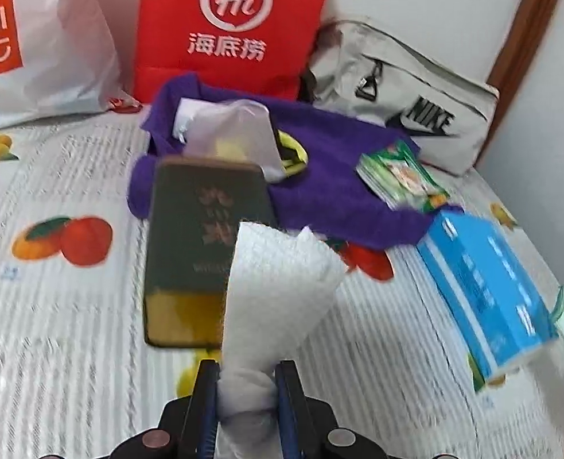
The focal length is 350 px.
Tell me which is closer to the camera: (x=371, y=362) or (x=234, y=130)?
(x=371, y=362)

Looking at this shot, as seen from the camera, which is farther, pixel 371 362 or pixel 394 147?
pixel 394 147

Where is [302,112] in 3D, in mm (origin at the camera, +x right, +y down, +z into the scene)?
(30, -158, 458)

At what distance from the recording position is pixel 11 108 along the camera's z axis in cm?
29.5

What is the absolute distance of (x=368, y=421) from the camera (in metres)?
0.201

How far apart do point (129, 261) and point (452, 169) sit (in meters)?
0.535

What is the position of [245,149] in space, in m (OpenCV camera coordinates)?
(-0.031, -0.071, 0.307)

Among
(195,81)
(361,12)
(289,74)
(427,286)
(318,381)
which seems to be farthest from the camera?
(361,12)

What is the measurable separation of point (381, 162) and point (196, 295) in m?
0.296

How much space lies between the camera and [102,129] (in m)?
0.354

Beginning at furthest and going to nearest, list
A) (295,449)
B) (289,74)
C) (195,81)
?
1. (289,74)
2. (195,81)
3. (295,449)

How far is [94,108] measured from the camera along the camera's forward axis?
0.365 meters

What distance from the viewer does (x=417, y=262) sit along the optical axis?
0.342 meters

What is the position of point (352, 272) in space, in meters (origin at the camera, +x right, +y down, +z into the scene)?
(0.062, 0.036, 0.301)

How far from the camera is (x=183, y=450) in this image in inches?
2.59

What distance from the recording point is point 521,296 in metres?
0.262

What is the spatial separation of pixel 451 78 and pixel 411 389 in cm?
48.5

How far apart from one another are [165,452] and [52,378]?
0.493ft

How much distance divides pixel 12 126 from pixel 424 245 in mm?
487

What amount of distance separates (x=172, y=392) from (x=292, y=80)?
0.423 metres

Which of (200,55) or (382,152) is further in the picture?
(382,152)

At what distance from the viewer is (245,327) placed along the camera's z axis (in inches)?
5.04

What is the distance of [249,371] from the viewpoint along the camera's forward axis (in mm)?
120
